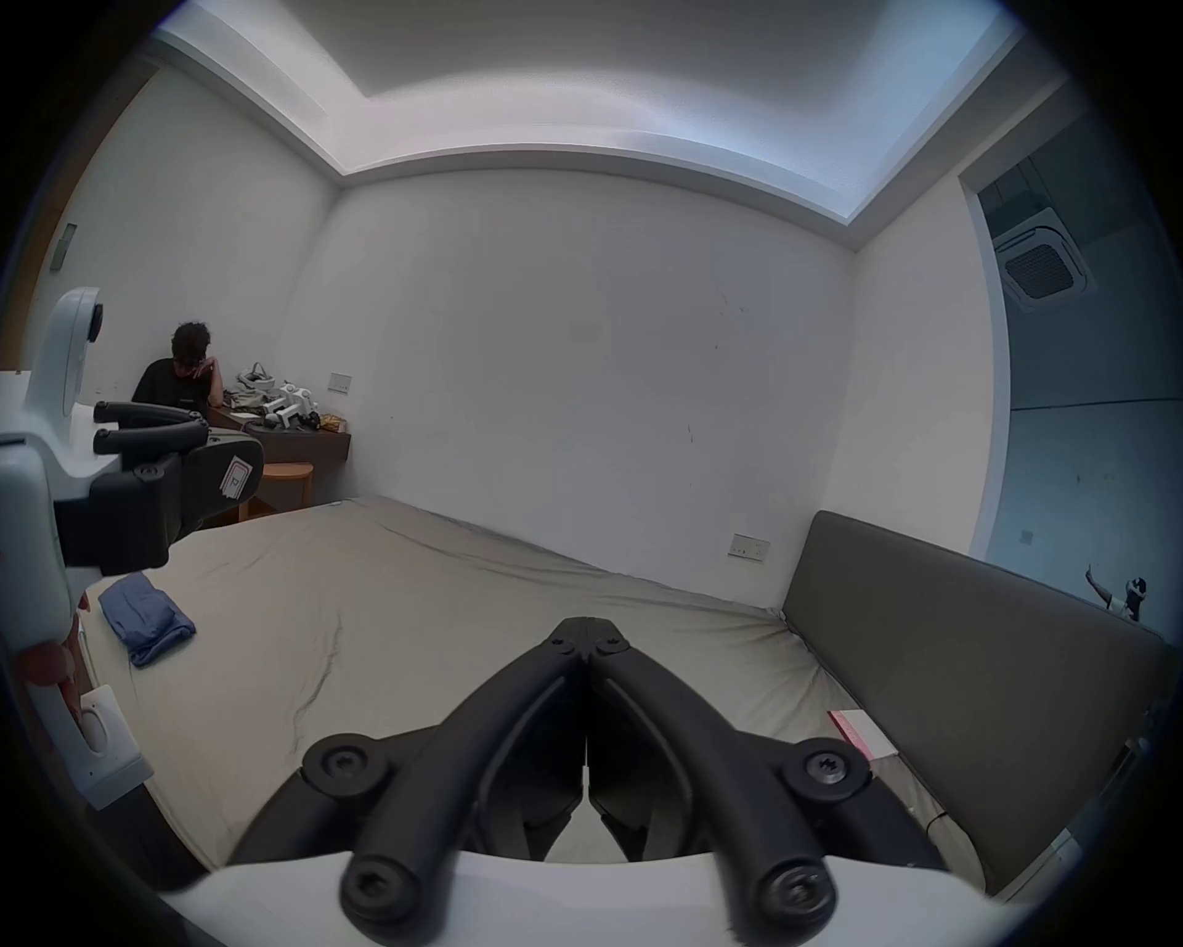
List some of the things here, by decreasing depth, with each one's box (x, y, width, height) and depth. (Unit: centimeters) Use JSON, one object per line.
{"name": "white wall socket", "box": [728, 534, 42, 28], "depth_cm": 140.1}
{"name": "brown desk", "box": [209, 408, 142, 63], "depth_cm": 138.7}
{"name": "wooden stool", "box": [238, 462, 76, 60], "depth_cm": 115.5}

